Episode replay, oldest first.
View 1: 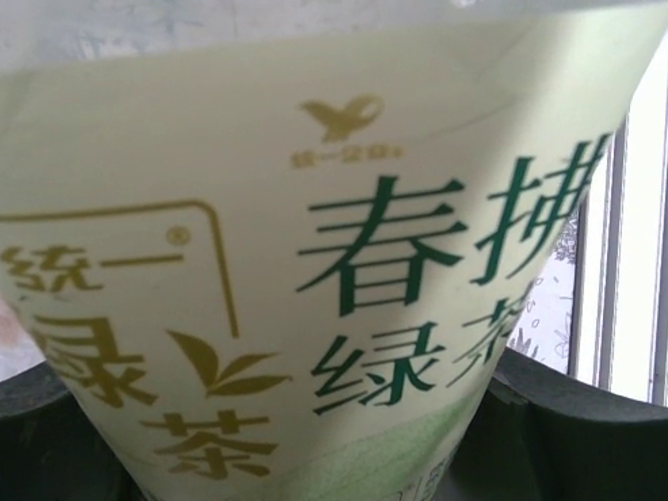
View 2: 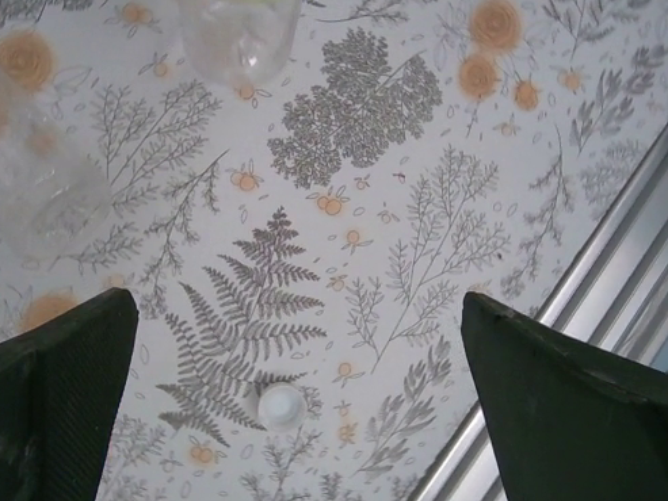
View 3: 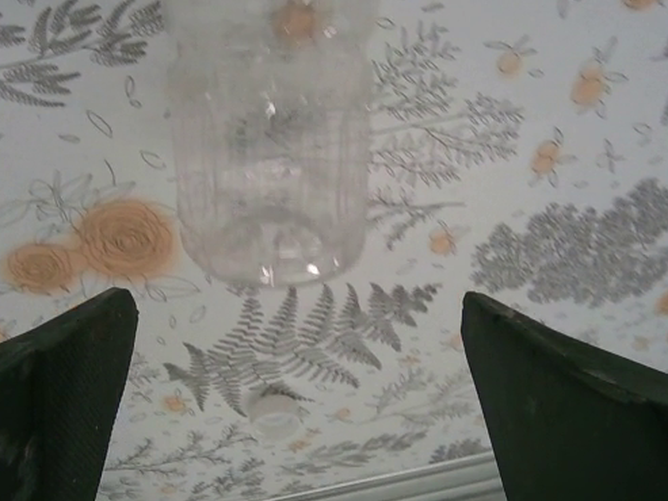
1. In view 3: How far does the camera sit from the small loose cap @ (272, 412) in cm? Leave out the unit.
33.5
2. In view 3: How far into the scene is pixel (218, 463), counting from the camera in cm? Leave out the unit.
35.9
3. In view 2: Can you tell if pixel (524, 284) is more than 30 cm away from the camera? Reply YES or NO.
YES
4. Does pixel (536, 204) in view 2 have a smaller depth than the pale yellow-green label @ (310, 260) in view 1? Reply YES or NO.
NO
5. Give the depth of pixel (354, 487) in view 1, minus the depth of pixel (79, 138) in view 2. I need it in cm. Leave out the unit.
-24.9
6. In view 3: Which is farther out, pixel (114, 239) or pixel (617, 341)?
pixel (617, 341)
